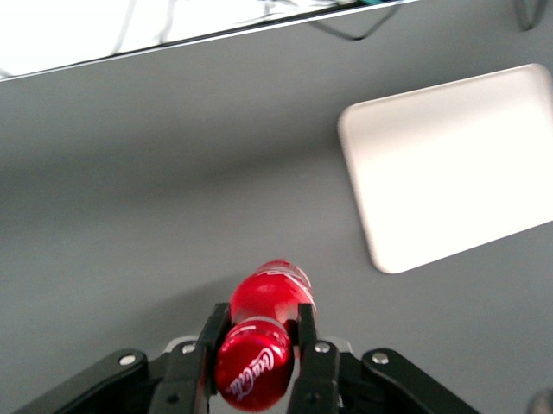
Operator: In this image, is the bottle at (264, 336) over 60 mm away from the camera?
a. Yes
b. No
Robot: a. Yes
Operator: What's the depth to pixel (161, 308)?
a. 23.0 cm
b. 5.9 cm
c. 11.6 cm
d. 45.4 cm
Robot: d. 45.4 cm
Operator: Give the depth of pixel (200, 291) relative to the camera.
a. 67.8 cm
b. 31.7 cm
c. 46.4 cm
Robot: c. 46.4 cm
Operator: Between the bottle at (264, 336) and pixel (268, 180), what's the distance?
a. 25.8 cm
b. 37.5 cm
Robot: b. 37.5 cm
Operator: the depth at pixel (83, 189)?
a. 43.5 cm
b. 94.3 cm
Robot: a. 43.5 cm
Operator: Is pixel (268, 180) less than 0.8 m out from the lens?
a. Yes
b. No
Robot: a. Yes
